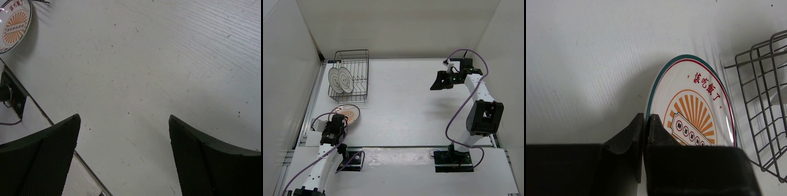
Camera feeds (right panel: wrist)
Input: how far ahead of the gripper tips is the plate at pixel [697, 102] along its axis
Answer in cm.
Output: 5.0 cm.
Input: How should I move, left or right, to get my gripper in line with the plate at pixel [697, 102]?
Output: Right.
